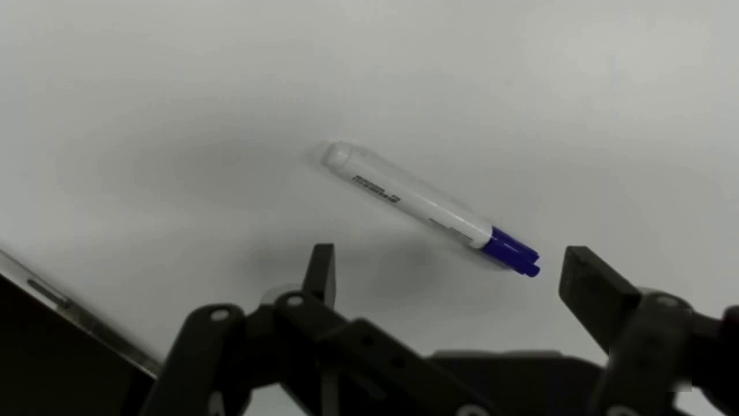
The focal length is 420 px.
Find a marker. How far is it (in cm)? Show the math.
Pixel: (353, 162)
Opposite edges: (426, 223), (442, 193)
Size in the image = sqrt((442 - 426)**2 + (223 - 193)**2) = 34 px
Real size ~ 1.8 cm
Distance from the camera = focal length * real size / size in the image = 420 * 1.8 / 34 = 22.2 cm
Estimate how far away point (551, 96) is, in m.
0.230
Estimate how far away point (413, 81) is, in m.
0.208
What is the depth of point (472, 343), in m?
0.261
